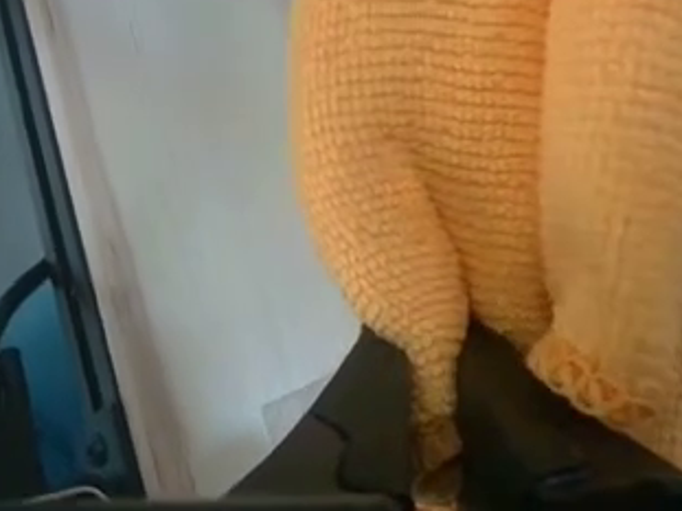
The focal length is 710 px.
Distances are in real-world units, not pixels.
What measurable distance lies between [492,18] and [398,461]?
5.8cm

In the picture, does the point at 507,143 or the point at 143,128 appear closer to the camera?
the point at 507,143

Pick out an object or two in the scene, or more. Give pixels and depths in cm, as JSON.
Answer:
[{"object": "orange cloth", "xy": [514, 112], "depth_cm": 9.2}]

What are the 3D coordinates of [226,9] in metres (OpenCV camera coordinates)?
(-0.025, -0.053, 0.152)

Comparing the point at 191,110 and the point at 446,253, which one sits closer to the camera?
the point at 446,253

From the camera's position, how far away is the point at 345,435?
69mm

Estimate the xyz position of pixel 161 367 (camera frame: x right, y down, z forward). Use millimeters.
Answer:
(-43, 27, 173)

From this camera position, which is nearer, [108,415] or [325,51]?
[325,51]

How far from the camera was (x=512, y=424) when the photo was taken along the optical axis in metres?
0.072

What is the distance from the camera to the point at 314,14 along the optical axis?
98 mm

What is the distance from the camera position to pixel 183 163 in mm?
164

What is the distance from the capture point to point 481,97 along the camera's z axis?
0.302ft

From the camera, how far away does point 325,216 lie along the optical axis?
0.097 meters

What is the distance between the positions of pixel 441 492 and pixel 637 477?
3.4 cm

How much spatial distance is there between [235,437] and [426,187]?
84mm

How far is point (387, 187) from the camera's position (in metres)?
0.095

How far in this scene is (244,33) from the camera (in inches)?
5.84
